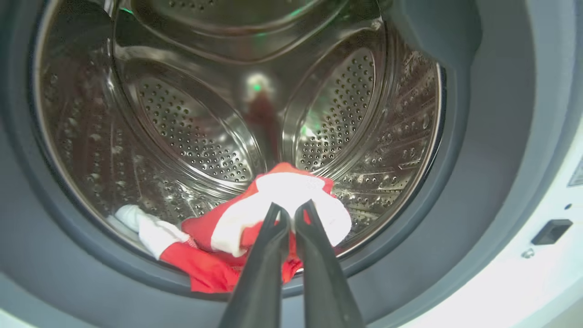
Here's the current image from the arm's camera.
- Would pixel (50, 292) be farther from the viewpoint than pixel (128, 200)?
- No.
- Which has the larger distance to the camera, pixel (534, 276) or pixel (166, 312)?
- It's pixel (166, 312).
- Guess how far pixel (498, 228) is from the lens.
- 0.122 meters, roughly.
